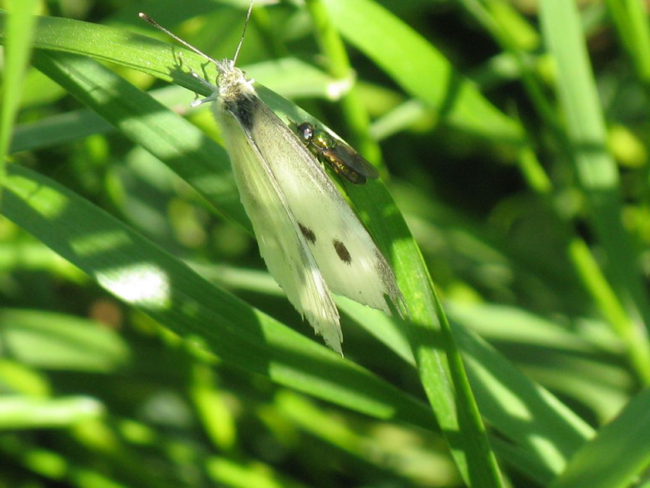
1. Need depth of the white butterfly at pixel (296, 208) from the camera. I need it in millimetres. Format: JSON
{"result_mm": 97}
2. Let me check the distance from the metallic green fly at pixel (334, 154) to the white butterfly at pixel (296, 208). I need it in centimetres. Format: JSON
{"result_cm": 0.7}
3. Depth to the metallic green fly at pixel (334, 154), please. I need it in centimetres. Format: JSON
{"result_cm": 9.4}
